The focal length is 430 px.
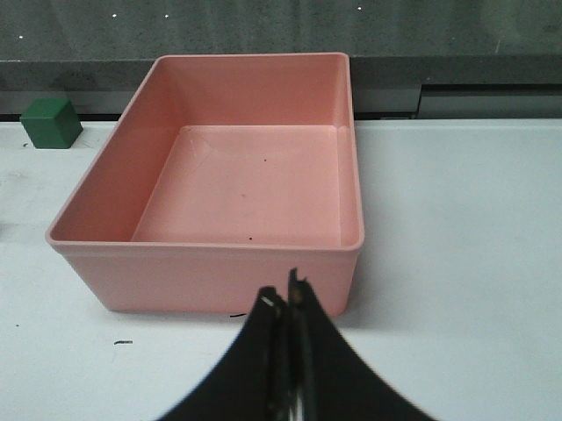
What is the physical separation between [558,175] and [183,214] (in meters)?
0.42

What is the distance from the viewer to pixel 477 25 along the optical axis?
0.58m

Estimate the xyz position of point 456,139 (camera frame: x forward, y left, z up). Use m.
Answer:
(0.549, -0.225, 0.078)

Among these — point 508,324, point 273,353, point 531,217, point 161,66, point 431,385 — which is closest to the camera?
point 273,353

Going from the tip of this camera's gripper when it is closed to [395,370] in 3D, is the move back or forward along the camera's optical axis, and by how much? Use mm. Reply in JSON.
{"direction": "forward", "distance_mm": 225}

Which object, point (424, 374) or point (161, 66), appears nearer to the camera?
point (424, 374)

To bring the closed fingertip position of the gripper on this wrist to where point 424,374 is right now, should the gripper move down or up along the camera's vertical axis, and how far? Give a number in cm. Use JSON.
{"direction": "down", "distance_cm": 10.4}

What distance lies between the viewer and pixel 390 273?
408 millimetres

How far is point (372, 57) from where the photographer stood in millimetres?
534

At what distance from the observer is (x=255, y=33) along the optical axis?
0.59m

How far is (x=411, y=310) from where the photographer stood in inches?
14.90

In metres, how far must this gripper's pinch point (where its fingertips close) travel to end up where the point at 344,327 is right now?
0.27

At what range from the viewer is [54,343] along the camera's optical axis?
0.37 meters

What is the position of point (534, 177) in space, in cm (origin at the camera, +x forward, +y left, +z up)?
(49.2, -28.9, 2.6)

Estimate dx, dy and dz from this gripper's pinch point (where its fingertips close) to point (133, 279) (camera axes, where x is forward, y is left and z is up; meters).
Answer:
(0.231, 0.119, -0.031)

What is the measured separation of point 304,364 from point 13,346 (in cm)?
38.6

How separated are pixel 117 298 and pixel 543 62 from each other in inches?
21.12

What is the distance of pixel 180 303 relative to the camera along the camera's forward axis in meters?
0.37

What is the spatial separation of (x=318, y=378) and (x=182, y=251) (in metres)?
0.25

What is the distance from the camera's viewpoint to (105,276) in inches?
13.66

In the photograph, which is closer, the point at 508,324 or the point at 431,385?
the point at 431,385

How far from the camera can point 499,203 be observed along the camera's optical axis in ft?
1.53

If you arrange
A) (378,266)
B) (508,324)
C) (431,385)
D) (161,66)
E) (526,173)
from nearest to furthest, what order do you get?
(431,385)
(508,324)
(378,266)
(526,173)
(161,66)

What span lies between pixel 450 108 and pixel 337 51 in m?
0.17

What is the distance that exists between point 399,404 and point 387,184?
1.469 ft

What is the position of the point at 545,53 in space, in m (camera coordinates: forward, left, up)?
(0.514, -0.315, 0.173)

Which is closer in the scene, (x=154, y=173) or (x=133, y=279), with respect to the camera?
(x=133, y=279)
